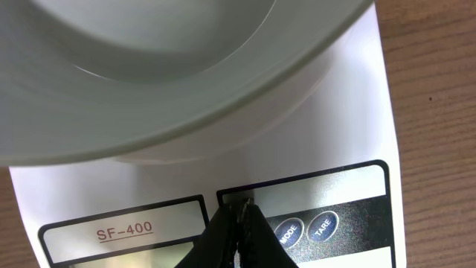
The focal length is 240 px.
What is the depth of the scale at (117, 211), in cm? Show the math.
Real span ≈ 15.0 cm
Opposite edges: (16, 196), (394, 135)
Span in pixels = √((394 - 16)² + (196 - 135)²) = 383 px
Distance from the camera = focal length · real span / span in pixels = 240 · 15.0 / 383 = 9.4 cm
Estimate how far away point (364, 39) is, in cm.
8.9
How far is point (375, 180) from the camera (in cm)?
9.5
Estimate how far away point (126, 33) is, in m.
0.090
